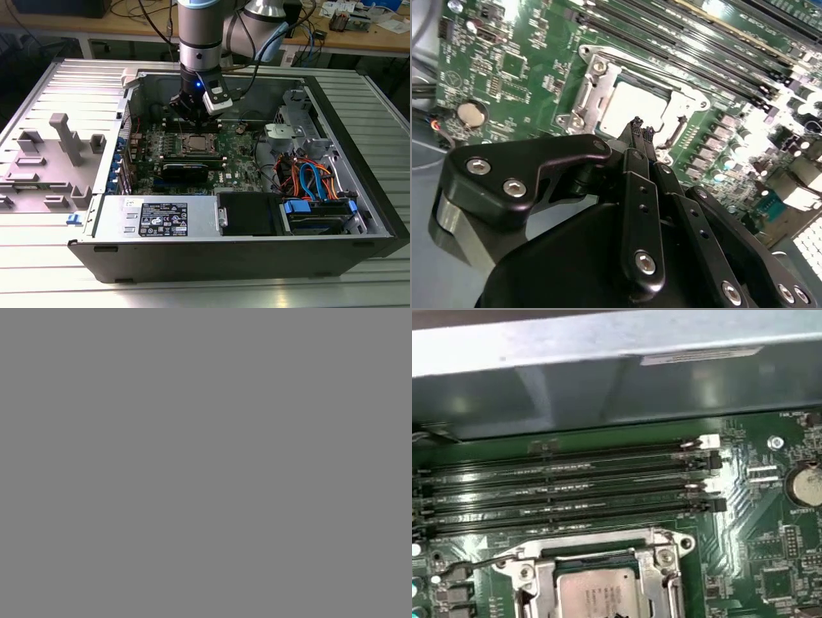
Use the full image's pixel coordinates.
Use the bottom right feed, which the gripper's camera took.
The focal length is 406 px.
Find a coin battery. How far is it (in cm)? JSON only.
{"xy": [809, 484], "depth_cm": 20.3}
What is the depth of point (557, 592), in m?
0.198
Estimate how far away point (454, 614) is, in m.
0.196
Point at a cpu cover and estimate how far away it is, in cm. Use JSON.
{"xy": [530, 600], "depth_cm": 20.1}
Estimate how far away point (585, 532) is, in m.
0.205
